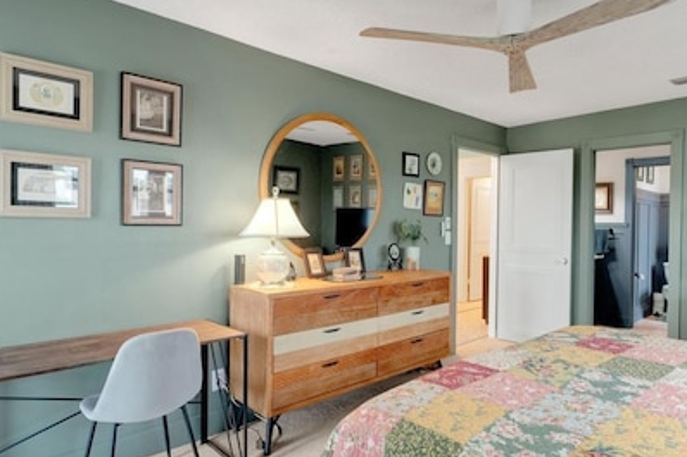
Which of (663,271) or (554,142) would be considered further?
(663,271)

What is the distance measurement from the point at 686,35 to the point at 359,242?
2.54m

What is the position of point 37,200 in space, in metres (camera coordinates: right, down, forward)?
(-1.39, -0.13, 2.39)

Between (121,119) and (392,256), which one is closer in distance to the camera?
(121,119)

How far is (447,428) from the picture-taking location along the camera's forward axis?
1.33 meters

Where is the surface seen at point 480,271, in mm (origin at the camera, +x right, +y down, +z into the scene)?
(2222, 689, 6942)

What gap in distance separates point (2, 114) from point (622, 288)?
5561mm

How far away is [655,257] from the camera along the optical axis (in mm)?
5797

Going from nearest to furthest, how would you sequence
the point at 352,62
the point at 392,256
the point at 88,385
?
the point at 88,385 < the point at 352,62 < the point at 392,256

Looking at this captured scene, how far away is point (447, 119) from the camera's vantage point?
14.1ft

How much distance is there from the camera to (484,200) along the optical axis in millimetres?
7016

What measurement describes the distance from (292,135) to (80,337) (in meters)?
1.69

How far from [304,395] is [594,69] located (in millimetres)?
2882

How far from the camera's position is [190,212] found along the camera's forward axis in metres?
2.84

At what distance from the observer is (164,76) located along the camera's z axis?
2.75m

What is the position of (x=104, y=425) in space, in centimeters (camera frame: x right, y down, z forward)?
(-120, 102, 258)

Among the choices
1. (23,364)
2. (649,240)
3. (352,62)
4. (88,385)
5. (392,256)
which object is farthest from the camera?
(649,240)

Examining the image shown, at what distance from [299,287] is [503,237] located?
9.22 ft

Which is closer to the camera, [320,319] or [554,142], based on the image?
[320,319]

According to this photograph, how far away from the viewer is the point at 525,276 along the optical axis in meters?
4.55

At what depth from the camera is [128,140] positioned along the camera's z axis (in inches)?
103

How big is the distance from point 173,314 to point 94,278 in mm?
447

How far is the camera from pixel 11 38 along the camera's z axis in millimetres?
2343
